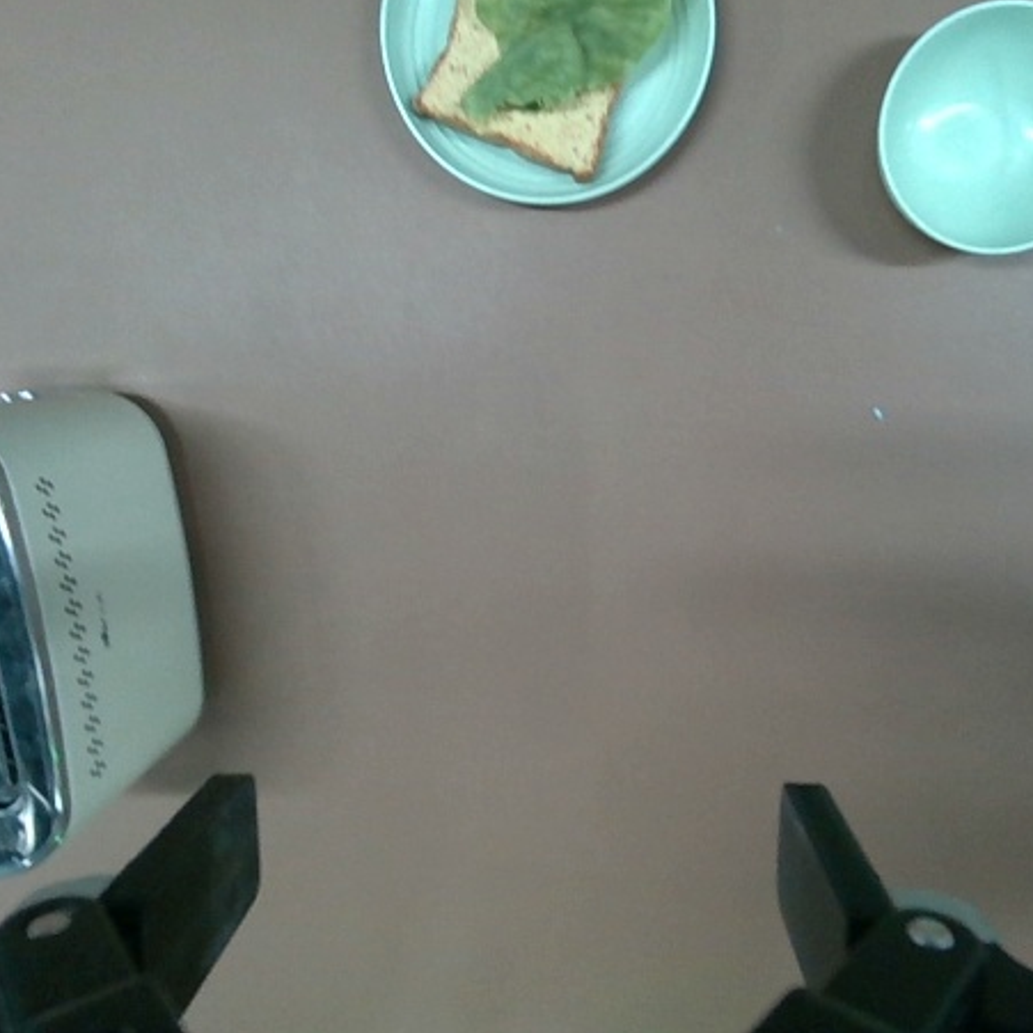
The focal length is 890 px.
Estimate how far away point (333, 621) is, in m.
0.614
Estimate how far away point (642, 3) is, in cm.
51.0
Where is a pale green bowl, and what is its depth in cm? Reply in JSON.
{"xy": [1004, 120], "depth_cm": 52.1}
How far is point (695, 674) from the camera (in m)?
0.606
